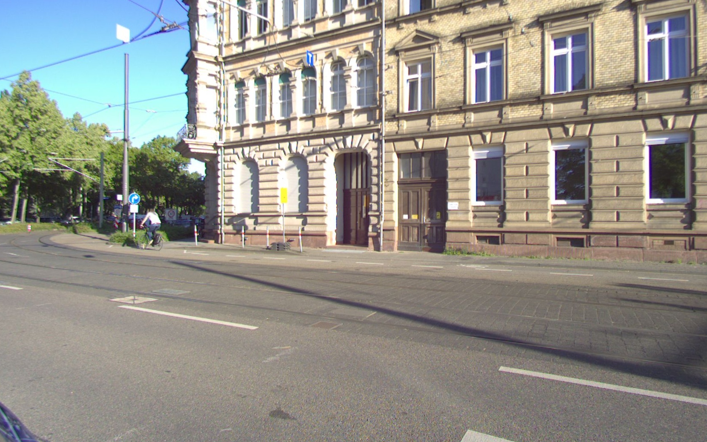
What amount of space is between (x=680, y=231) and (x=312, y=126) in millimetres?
13814

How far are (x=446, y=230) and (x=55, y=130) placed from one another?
5153cm

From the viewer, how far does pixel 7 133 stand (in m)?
46.1

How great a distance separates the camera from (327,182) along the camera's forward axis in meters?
18.5

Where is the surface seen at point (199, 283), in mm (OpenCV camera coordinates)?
(-3463, 1372, 9506)

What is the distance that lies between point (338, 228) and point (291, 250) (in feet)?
7.86

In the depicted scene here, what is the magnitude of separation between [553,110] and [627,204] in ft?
12.3

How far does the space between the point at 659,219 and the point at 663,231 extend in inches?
15.1

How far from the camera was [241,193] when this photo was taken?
21099mm

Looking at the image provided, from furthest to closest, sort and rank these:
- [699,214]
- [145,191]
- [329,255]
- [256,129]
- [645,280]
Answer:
[145,191] → [256,129] → [329,255] → [699,214] → [645,280]

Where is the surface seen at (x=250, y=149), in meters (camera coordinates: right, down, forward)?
(-4.99, -3.37, 20.48)

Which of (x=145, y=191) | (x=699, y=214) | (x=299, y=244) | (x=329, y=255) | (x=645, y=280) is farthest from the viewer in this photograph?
(x=145, y=191)

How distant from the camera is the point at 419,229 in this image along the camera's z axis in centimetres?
1687

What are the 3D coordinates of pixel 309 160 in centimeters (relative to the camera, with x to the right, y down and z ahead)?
(-197, -263, 1887)

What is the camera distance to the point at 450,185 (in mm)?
15926

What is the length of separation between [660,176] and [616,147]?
6625mm

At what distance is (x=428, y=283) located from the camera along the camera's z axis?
9546 millimetres

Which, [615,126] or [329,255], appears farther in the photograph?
[329,255]

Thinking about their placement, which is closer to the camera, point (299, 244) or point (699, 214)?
point (699, 214)

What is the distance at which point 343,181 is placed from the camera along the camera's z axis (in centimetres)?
1967

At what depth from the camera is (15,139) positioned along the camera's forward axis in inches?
1907

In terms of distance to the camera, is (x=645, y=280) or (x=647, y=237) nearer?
(x=645, y=280)

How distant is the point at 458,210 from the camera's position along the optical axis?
15817 millimetres
